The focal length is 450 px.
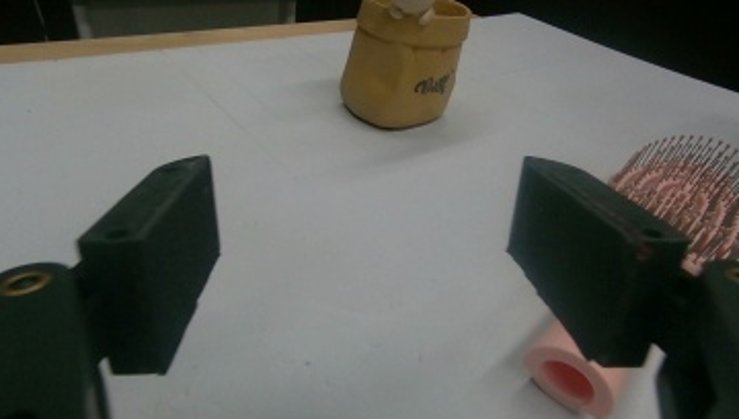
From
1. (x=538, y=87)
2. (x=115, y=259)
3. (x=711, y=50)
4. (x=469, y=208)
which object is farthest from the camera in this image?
(x=711, y=50)

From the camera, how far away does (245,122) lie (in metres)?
0.30

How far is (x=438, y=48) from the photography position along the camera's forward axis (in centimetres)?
29.4

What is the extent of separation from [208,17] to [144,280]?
189.8cm

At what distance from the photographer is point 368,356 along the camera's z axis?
0.553ft

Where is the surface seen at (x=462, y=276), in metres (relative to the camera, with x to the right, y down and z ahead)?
(0.044, 0.032, 0.213)

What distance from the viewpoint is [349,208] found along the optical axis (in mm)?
240

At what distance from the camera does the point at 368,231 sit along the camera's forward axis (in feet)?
0.75

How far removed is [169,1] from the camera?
159.4 cm

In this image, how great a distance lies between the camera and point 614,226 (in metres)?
0.08

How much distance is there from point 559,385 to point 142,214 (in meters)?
0.15

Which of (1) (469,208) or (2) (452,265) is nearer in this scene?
(2) (452,265)

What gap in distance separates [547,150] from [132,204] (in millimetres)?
309

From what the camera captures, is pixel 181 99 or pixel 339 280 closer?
pixel 339 280

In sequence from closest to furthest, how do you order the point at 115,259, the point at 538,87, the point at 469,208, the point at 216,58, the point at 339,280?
the point at 115,259 → the point at 339,280 → the point at 469,208 → the point at 216,58 → the point at 538,87

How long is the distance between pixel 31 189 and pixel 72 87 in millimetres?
124

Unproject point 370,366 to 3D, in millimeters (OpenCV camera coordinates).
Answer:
(0, 59, 166)

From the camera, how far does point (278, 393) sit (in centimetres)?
15.1

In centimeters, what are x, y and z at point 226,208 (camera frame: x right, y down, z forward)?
(-7.3, -0.1, 22.3)

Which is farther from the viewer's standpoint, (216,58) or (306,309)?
(216,58)

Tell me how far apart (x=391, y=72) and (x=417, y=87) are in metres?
0.02

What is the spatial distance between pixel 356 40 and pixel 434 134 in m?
0.09

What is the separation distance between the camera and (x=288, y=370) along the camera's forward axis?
158 mm
